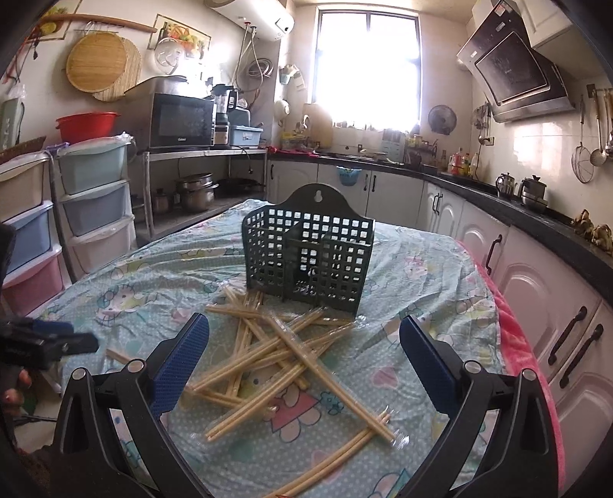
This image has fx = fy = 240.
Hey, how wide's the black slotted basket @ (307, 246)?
About 0.172 meters across.
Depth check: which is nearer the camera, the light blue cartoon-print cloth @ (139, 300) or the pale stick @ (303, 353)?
Should be the pale stick.
